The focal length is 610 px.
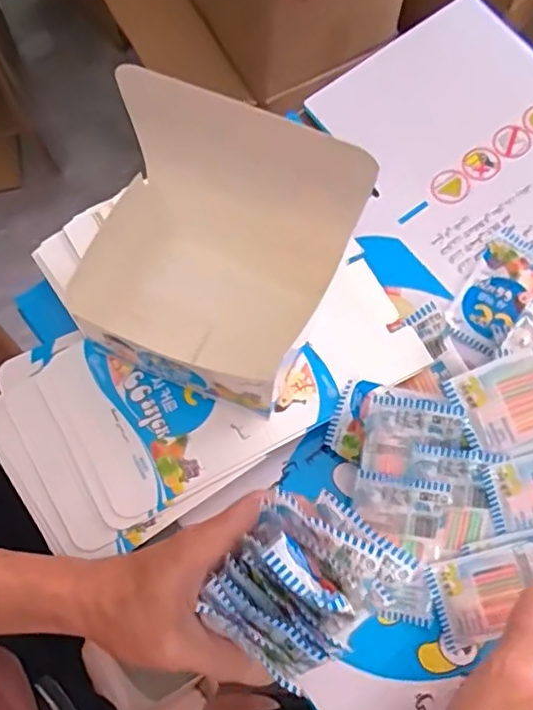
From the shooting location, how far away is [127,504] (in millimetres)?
423

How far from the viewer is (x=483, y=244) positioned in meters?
0.531

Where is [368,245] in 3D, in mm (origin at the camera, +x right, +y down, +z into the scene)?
(83, -87, 531)

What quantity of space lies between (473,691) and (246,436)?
21.4 centimetres

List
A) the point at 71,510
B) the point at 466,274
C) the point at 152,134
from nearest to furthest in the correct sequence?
the point at 152,134 < the point at 71,510 < the point at 466,274

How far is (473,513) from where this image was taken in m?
0.430

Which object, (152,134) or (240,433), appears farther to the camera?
(240,433)

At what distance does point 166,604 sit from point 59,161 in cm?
131.1

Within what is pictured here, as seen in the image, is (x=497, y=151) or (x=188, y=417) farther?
(x=497, y=151)

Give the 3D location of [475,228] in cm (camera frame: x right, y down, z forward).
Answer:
(17.1, -10.1, 53.6)

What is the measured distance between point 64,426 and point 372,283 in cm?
26.4

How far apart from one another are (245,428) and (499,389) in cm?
17.6

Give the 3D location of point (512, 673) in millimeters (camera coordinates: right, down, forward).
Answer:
(138, 180, 335)

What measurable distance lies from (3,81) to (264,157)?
3.187ft

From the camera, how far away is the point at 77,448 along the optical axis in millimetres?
442

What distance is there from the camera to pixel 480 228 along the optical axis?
53.7 centimetres

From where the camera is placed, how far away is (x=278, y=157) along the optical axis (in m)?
0.339

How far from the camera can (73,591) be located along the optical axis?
0.332 meters

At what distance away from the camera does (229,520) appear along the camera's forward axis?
13.33 inches

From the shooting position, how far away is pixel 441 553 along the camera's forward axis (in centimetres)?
42.7

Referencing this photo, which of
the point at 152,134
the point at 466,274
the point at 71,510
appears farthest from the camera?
the point at 466,274

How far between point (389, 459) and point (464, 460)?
0.166ft
